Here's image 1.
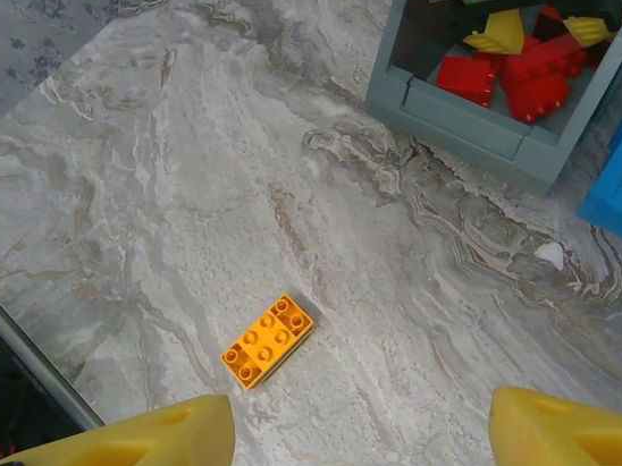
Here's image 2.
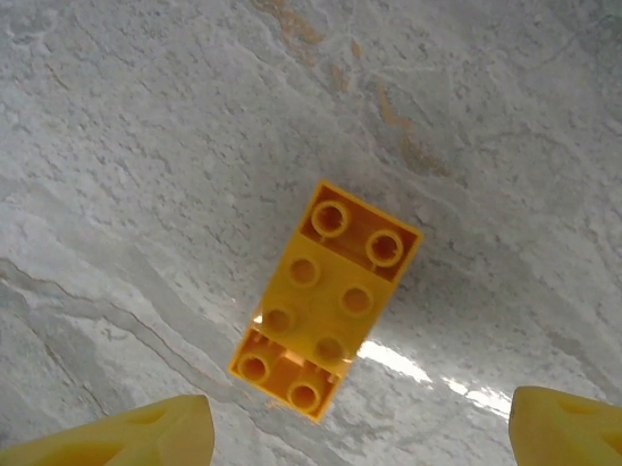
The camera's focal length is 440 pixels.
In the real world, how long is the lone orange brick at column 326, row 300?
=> About 6.2 centimetres, I think.
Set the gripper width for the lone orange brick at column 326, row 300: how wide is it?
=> Approximately 3.1 centimetres.
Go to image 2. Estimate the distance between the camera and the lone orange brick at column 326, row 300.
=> That's 12.1 centimetres.
